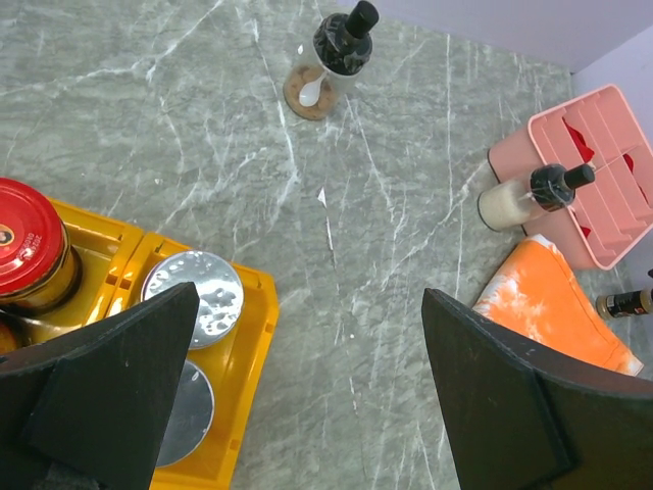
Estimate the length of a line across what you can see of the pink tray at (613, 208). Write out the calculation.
Physical span ≈ 23.5 cm
Edges: (547, 111), (622, 254)
Span in the image = √((622 - 547)² + (254 - 111)²) = 161 px
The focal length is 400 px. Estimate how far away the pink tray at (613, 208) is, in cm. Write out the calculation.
Depth = focal length · physical span / span in the image = 400 · 23.5 / 161 = 58.4 cm
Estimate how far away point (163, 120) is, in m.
0.405
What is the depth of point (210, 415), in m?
0.222
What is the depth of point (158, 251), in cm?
33.0
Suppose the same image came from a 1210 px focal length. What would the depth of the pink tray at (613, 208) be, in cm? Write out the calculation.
Depth = focal length · physical span / span in the image = 1210 · 23.5 / 161 = 176.6 cm
